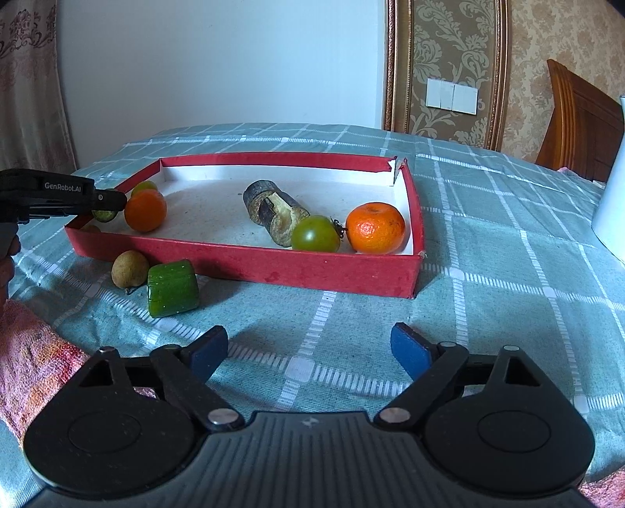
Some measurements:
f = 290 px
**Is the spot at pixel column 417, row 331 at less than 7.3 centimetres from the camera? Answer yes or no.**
No.

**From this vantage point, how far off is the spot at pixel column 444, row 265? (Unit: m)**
0.212

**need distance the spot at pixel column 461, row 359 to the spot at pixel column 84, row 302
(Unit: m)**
0.244

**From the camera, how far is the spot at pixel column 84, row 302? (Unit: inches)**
7.0

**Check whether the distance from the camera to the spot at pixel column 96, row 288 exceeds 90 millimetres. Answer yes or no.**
Yes.

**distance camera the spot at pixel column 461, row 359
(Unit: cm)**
8.0

